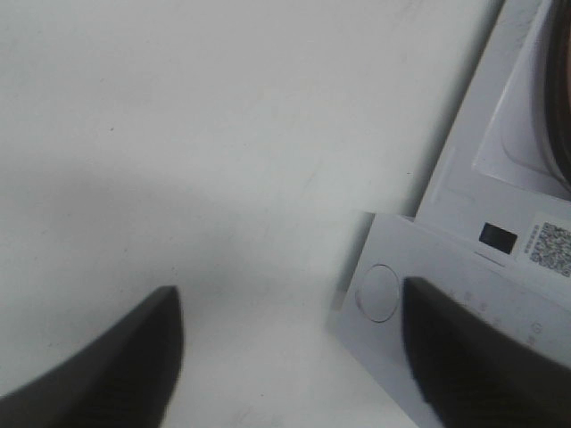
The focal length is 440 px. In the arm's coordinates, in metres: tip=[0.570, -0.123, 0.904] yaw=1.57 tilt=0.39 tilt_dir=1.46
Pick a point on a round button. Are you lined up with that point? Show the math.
Round button: at (377, 293)
Where the gripper would land: (179, 155)
Gap right in the image ≈ 0.109 m
Gap up in the image ≈ -0.092 m
Image right, in the arm's axes = (cos(yaw), sin(yaw)) = (cos(1.57), sin(1.57)) = (0.001, 1.000)
Image up, in the arm's axes = (-sin(yaw), cos(yaw)) = (-1.000, 0.001)
Move = gap right * image right + gap up * image up = 0.109 * (0.001, 1.000) + (-0.092) * (-1.000, 0.001) = (0.092, 0.109) m
Goal = tip + move = (0.570, -0.123) + (0.092, 0.109) = (0.662, -0.014) m
Length of the move = sqrt(0.092^2 + 0.109^2) = 0.143 m
Lined up (within 0.02 m)? 0.143 >= 0.02, so no
